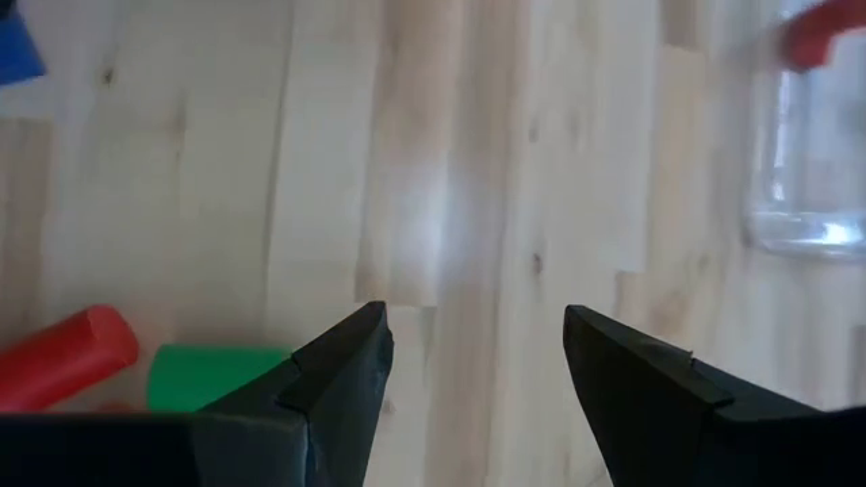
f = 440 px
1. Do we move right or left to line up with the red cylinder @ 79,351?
left
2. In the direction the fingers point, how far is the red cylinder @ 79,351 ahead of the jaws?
2.0 in
